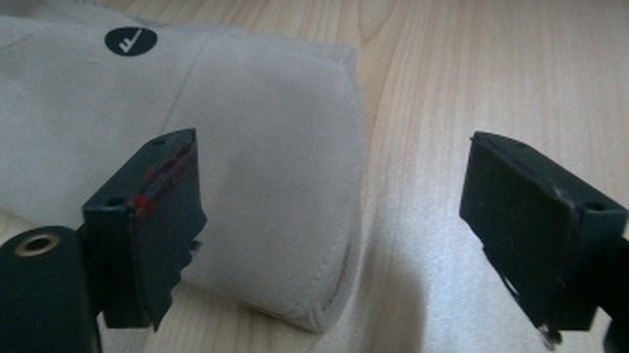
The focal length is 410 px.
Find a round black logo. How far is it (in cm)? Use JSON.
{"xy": [131, 42], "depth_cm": 12.9}
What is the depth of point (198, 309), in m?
0.12
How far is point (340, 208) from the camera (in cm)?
12.4
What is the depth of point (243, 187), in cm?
11.0
